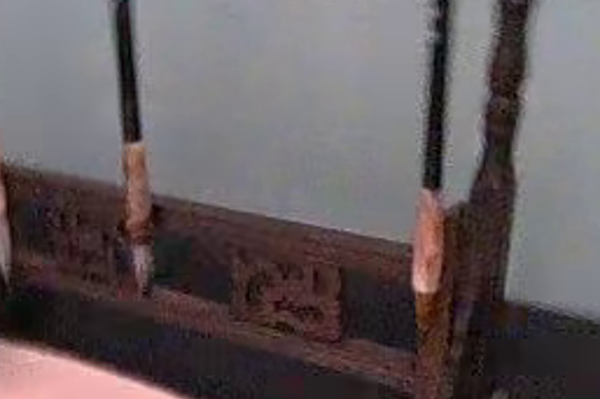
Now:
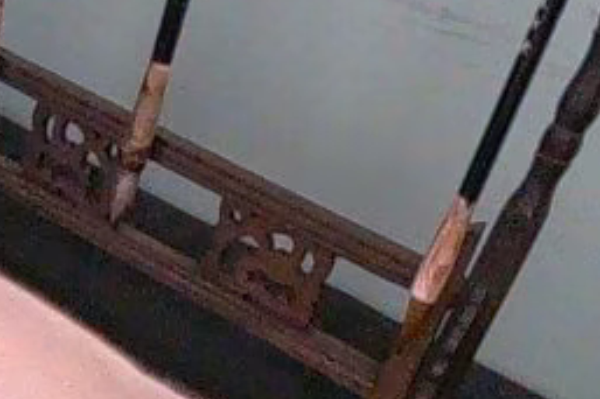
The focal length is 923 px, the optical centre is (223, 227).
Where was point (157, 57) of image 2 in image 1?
[129, 136]
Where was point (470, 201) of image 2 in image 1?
[436, 190]
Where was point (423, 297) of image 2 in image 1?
[424, 289]
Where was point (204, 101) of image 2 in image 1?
[224, 137]
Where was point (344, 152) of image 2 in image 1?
[364, 147]
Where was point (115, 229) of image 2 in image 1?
[148, 297]
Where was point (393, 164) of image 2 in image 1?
[412, 144]
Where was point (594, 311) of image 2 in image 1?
out of view
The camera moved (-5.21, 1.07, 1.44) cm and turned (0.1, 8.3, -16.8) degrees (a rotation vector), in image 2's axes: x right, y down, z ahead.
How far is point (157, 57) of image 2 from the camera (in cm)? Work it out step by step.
Same point in image 1: (129, 136)
Lens distortion: small
Without the rotation = (129, 136) rotated by (-0.1, -8.3, 16.8) degrees = (24, 92)
Shift in x = 24 - 157 = -133 px
Pixels from centre = 24 - 223 = -199 px
Depth = (focal length * move right - pixels from centre * move ahead) / shift = (923 * (-5.21) - (-199) * 1.44) / (-133) = (-4808.83 - (-286.56)) / (-133) = -4522.27 / (-133) = 34.0 cm
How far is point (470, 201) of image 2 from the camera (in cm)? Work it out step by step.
Same point in image 1: (436, 190)
Lens distortion: small
Without the rotation = (436, 190) rotated by (-0.1, -8.3, 16.8) degrees = (302, 235)
Shift in x = 302 - 470 = -168 px
Pixels from centre = 302 - 223 = 79 px
Depth = (focal length * move right - pixels from centre * move ahead) / shift = (923 * (-5.21) - 79 * 1.44) / (-168) = (-4808.83 - 113.76) / (-168) = -4922.59 / (-168) = 29.3 cm
